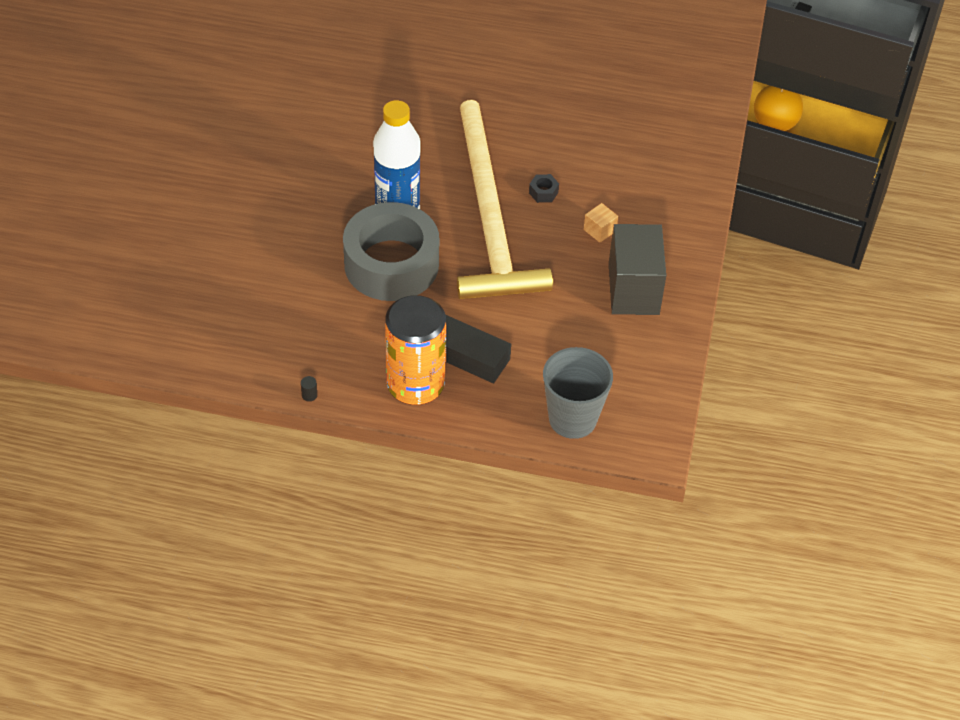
the nut near x=546, y=183 depth: 2.25 metres
the block near x=600, y=222 depth value: 2.19 metres
depth to the can near x=415, y=349: 1.96 metres
estimated 3D distance, the can near x=415, y=349 to the cup near x=576, y=384: 0.20 metres
depth of the cup near x=576, y=384: 2.04 metres
pixel x=559, y=488 vs pixel x=491, y=192 closest: pixel x=491, y=192
